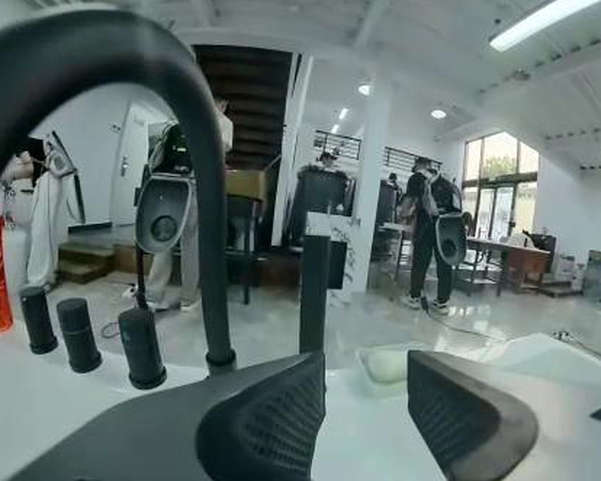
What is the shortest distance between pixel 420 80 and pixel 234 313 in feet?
16.142

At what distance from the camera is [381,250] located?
12.973 ft

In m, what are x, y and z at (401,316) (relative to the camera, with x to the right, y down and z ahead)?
(1.293, 1.021, 2.591)

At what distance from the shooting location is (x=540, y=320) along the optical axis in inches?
81.80

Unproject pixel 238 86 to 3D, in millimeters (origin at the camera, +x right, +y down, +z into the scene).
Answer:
(-1476, -3225, 4299)

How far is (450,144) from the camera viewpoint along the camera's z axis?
25.057 feet

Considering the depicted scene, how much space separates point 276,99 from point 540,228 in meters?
9.912

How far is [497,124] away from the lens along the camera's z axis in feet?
11.307

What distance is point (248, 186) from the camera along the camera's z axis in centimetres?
334.8

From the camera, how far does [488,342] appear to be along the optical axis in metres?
1.809

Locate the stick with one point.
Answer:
[315,291]

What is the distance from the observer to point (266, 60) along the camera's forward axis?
3.777 m

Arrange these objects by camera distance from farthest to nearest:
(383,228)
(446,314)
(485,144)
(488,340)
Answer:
1. (485,144)
2. (383,228)
3. (446,314)
4. (488,340)

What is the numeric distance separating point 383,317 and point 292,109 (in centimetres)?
380.3

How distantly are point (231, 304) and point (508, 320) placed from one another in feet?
13.385

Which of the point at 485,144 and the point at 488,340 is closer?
the point at 488,340

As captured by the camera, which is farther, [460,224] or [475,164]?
[475,164]

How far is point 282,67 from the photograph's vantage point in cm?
397.0
